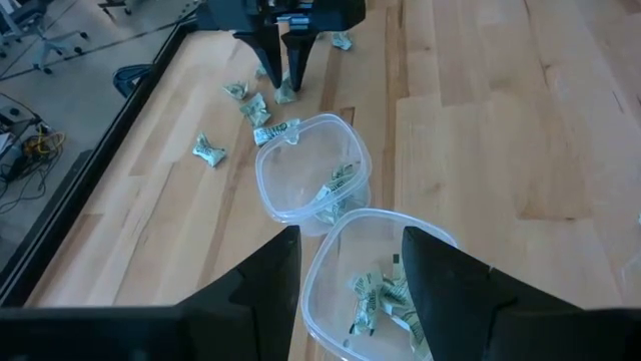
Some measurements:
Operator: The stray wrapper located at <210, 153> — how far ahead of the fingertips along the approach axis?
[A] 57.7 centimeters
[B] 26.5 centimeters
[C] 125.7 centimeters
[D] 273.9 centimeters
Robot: B
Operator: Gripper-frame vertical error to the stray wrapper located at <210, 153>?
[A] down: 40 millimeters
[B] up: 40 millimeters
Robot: A
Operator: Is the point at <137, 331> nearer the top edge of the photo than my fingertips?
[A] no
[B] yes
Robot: A
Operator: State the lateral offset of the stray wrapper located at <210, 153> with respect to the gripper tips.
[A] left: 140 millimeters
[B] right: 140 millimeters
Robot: A
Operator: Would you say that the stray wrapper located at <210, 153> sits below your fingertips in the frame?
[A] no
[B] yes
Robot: A
